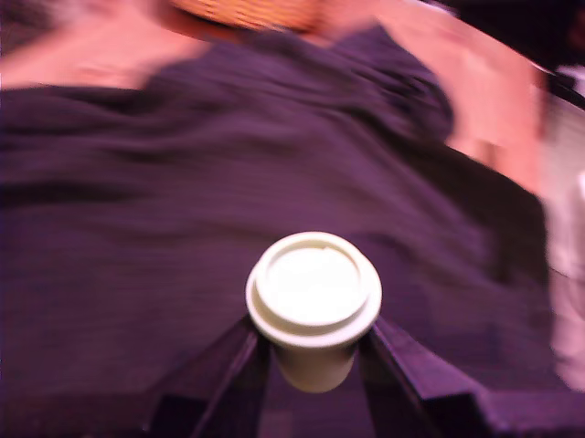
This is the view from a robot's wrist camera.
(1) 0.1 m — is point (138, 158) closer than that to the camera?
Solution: nope
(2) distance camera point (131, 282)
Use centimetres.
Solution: 25 cm
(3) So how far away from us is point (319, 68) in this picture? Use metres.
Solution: 0.35 m
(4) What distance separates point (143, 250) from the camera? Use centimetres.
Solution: 27 cm
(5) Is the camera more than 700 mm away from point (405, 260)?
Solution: nope
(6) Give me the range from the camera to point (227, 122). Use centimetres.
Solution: 32 cm
